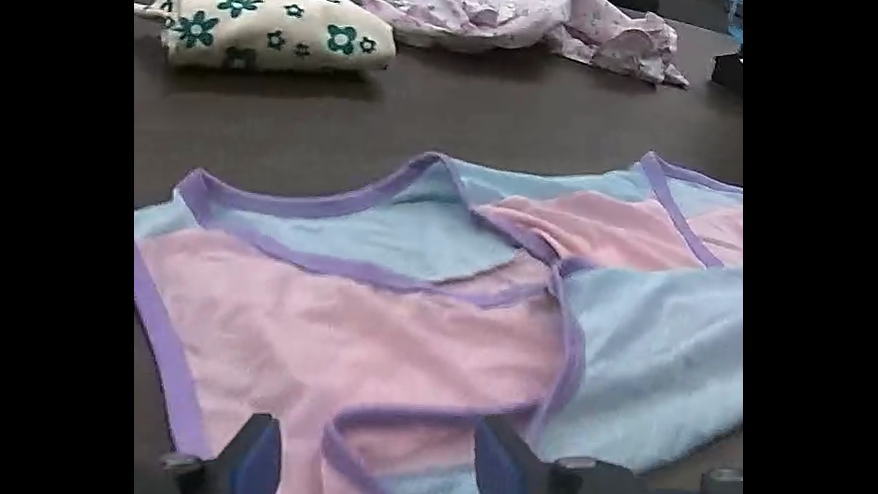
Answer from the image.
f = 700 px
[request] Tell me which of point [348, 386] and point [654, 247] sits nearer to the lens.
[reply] point [348, 386]
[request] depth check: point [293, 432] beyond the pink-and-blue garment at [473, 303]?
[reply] no
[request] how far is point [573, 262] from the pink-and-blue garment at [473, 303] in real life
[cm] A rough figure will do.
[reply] 6
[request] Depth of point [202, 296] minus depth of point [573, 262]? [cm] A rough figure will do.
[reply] -7
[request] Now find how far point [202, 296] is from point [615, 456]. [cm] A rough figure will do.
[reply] 17
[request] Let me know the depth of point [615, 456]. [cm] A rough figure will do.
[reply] 24
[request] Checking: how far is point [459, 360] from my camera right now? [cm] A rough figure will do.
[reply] 27
